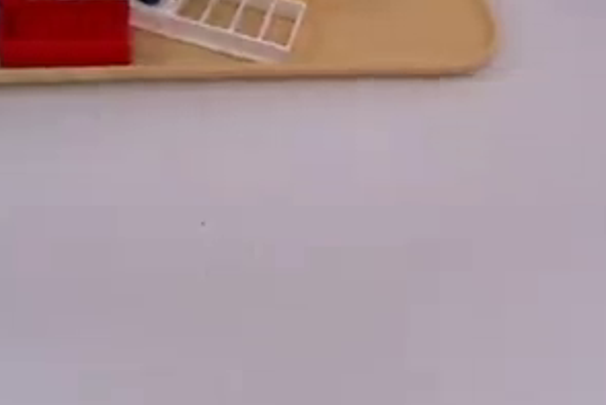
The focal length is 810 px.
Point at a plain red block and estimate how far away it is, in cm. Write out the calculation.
Position in the image: (42, 31)
Edge pixels: (63, 1), (63, 64)
Size in pixels = 64 − 1 = 63 px
Actual size ≈ 3.3 cm
Distance from the camera = focal length × actual size / size in pixels = 810 × 3.3 / 63 = 42.4 cm
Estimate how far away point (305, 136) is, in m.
0.411
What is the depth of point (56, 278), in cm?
34.7
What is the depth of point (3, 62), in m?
0.397
